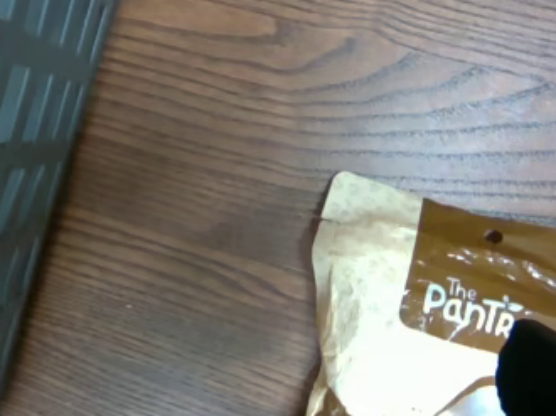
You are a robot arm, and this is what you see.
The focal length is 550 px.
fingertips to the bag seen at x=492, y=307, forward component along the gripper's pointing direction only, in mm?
111 millimetres ahead.
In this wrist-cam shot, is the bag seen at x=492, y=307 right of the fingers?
yes
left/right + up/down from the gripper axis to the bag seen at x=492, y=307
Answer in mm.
Go 122 millimetres right and 89 millimetres down.
